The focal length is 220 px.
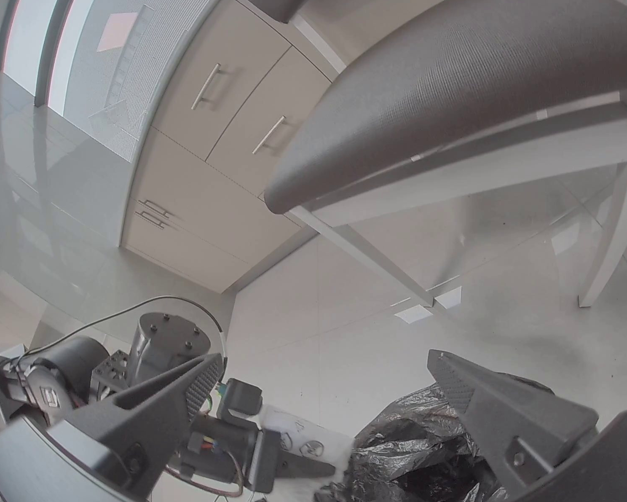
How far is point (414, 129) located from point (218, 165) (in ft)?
2.366

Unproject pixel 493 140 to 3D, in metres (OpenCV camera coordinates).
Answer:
(0.123, -0.076, 0.111)

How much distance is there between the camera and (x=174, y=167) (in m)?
0.667

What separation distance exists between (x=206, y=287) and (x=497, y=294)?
1.400 metres

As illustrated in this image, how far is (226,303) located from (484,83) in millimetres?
1480

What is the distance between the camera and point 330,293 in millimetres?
759

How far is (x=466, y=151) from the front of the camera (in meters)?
0.129

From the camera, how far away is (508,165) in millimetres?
113

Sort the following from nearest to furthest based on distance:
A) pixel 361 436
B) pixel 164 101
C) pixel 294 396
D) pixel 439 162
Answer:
pixel 439 162 < pixel 361 436 < pixel 164 101 < pixel 294 396

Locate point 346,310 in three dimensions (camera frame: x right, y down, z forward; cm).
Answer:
(10.3, 18.5, 66.6)

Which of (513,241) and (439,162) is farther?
(513,241)

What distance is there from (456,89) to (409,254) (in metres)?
0.549

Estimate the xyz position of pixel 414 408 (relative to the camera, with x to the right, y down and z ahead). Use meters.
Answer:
(0.105, 0.167, 0.186)

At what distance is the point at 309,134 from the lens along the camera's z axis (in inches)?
8.25

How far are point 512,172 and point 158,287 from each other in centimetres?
140.2

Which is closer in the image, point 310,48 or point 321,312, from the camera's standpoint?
point 310,48

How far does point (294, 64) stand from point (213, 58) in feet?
0.706

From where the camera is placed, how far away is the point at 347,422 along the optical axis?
0.467 meters

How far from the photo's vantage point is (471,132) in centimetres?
9.0

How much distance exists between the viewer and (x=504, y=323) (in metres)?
0.323

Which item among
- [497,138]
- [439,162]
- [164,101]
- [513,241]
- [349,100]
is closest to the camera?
[497,138]

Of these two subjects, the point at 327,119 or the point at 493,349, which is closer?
the point at 327,119

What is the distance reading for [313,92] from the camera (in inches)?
19.98
